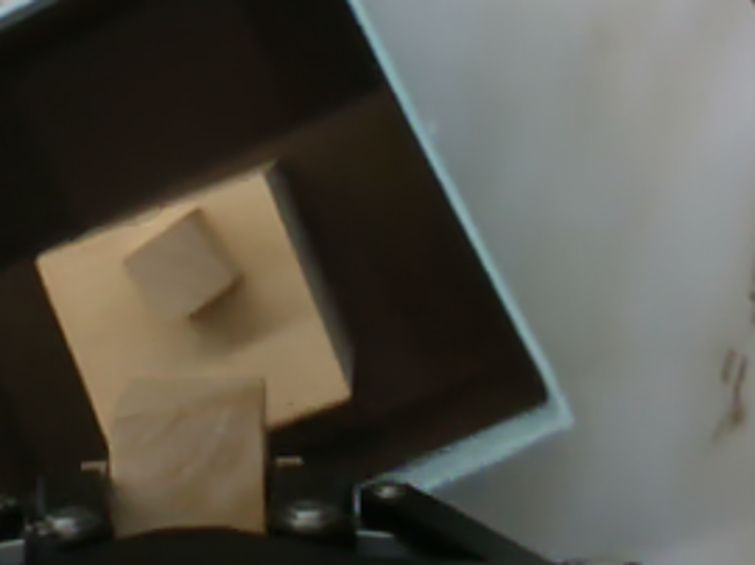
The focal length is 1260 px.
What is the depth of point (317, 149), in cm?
35.5
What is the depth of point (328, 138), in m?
0.355
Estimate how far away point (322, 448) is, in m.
0.360
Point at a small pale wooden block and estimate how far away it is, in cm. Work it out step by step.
Pixel: (183, 269)
Edge pixels: (144, 297), (216, 244)
Apparent size = √((216 − 144)² + (297 − 244)²) = 89 px
Real size ≈ 2.0 cm
Distance from the camera = focal length × real size ÷ apparent size = 1260 × 2.0 ÷ 89 = 28.3 cm
